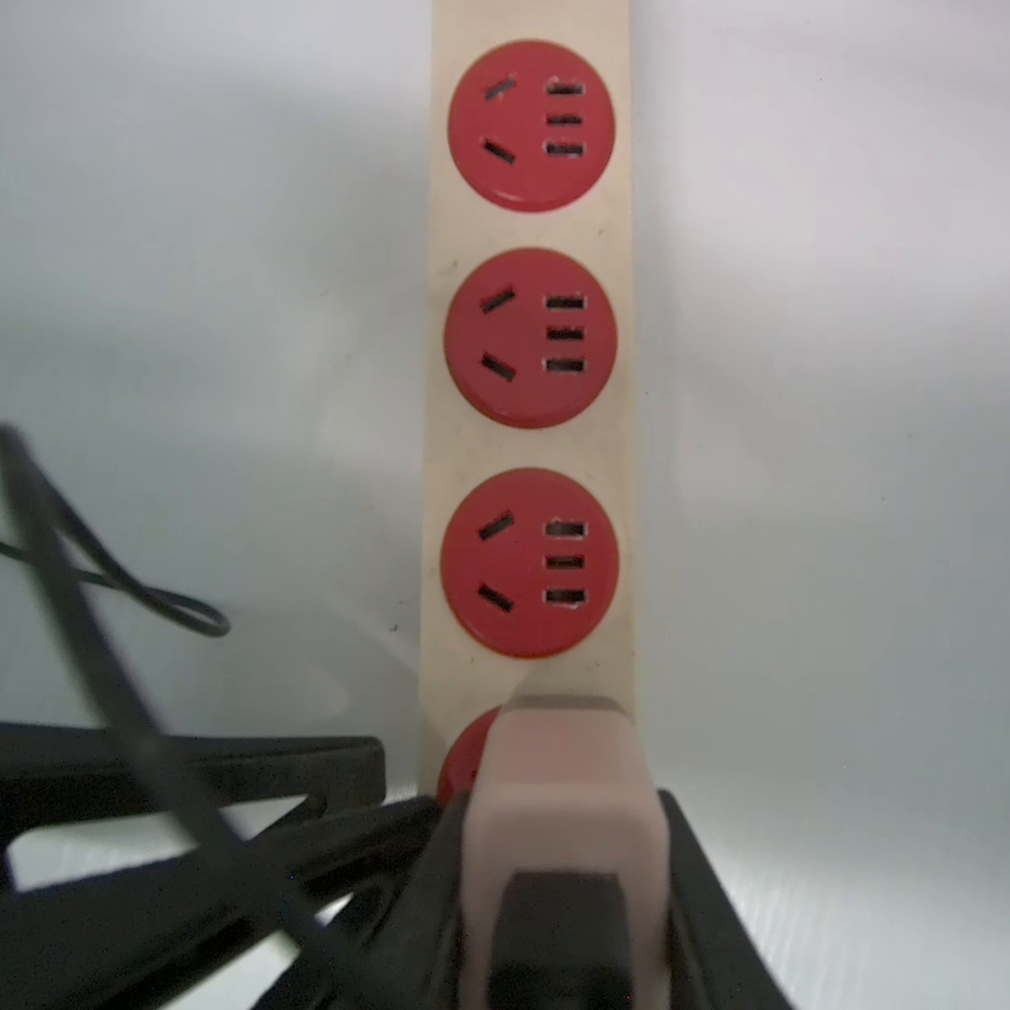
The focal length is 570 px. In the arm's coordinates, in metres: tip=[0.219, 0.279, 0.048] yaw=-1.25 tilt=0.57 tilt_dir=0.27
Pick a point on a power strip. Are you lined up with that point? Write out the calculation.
Power strip: pixel (531, 222)
Where the gripper would land: (563, 820)
Gap right in the picture ≈ -0.007 m
Gap up in the picture ≈ 0.109 m
Picture right, in the arm's axes = (cos(yaw), sin(yaw)) = (cos(-1.25), sin(-1.25)) = (0.315, -0.949)
Picture up, in the arm's axes = (-sin(yaw), cos(yaw)) = (0.949, 0.315)
Move = gap right · picture right + gap up · picture up = -0.007 · (0.315, -0.949) + 0.109 · (0.949, 0.315) = (0.101, 0.041) m
New position = tip + move = (0.219, 0.279) + (0.101, 0.041) = (0.320, 0.320) m
Distance to move = √(0.101² + 0.041²) = 0.109 m
Lined up (within 0.02 m)? 0.109 ≥ 0.02, so no
